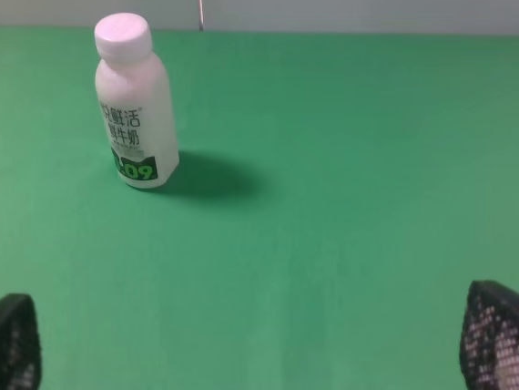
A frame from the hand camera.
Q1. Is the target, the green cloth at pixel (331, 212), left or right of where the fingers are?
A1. Right

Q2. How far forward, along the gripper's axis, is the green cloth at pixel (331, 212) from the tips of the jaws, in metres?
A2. 0.328 metres

